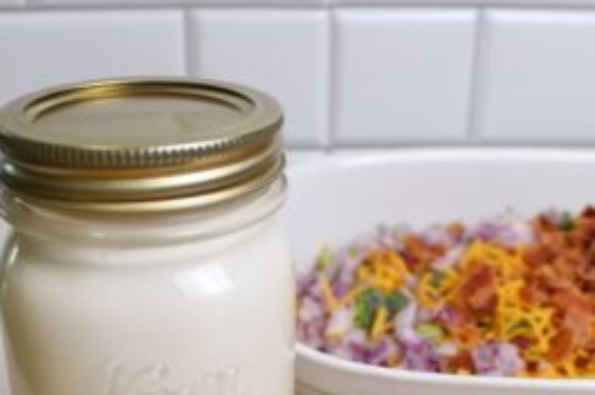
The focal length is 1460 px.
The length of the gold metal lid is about 8.8 cm.
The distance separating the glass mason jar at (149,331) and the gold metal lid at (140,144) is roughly 6.0 cm.
